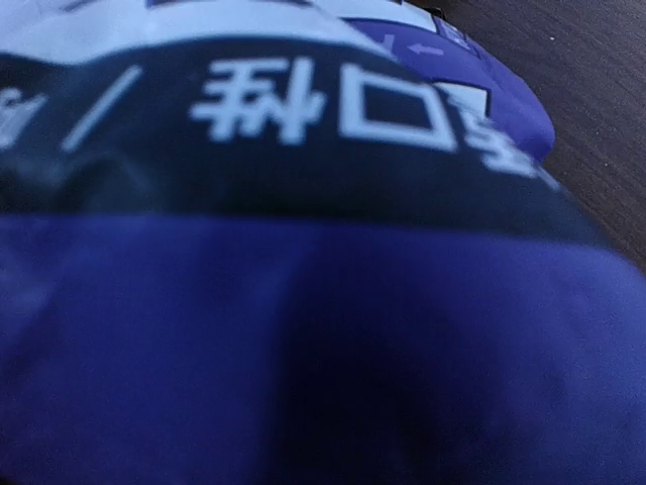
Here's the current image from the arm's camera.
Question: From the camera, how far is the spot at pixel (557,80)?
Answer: ~0.207 metres.

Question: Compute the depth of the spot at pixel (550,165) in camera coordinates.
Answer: ~0.206 metres.

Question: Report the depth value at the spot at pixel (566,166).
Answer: ~0.201 metres.

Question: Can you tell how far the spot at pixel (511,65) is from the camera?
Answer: ~0.222 metres.

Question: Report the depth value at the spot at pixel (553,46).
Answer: ~0.208 metres.

